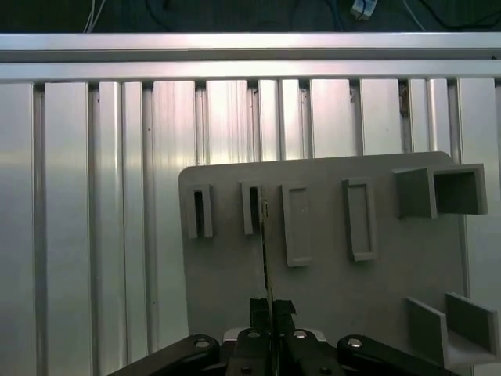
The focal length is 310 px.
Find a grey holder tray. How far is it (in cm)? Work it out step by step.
Location: (365, 256)
Opposite edges: (186, 274), (463, 258)
Size in pixels = √((463 - 186)² + (274 - 258)²) = 277 px
Physical size ≈ 20.7 cm
Depth = focal length × physical size / size in pixels = 310 × 20.7 / 277 = 23.2 cm
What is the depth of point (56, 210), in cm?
22.6
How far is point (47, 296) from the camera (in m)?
0.223
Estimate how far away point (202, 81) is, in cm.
23.7
